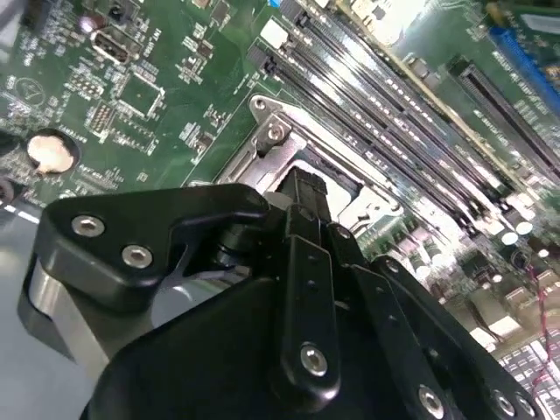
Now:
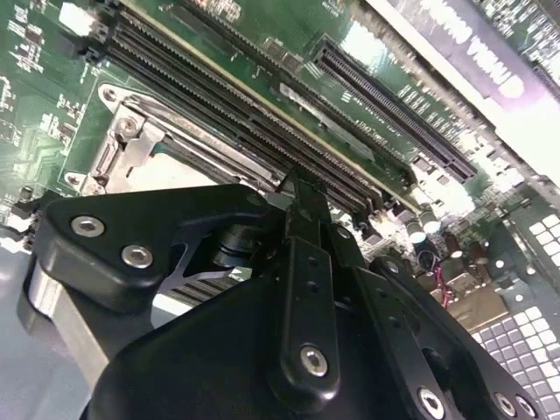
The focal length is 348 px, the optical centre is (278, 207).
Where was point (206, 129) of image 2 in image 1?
[341, 138]
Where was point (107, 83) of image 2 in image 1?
[259, 94]
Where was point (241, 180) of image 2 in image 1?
[362, 186]
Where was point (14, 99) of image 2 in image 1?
[163, 109]
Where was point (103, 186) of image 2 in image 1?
hidden
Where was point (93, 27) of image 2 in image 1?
[284, 41]
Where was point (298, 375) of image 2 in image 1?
on the gripper
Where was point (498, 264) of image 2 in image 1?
out of view
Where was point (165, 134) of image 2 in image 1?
[307, 142]
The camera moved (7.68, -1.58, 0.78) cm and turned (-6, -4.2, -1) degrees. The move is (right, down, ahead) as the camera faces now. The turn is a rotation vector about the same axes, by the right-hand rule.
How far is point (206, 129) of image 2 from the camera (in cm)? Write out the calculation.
In image 1: (341, 138)
Lens distortion: small
With the camera's turn undone = (341, 138) rotated by (6, 4.2, 1) degrees = (371, 99)
Shift in x = 371 - 206 = 165 px
Pixels from centre = 371 - 278 = 93 px
Depth = (focal length · move right - pixels from centre · move ahead) / shift = (348 · 7.68 - 93 · 0.78) / 165 = (2672.64 - 72.54) / 165 = 2600.1 / 165 = 15.8 cm
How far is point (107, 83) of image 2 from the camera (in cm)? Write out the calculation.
In image 1: (259, 94)
Lens distortion: small
With the camera's turn undone = (259, 94) rotated by (6, 4.2, 1) degrees = (287, 52)
Shift in x = 287 - 107 = 180 px
Pixels from centre = 287 - 278 = 9 px
Depth = (focal length · move right - pixels from centre · move ahead) / shift = (348 · 7.68 - 9 · 0.78) / 180 = (2672.64 - 7.02) / 180 = 2665.62 / 180 = 14.8 cm
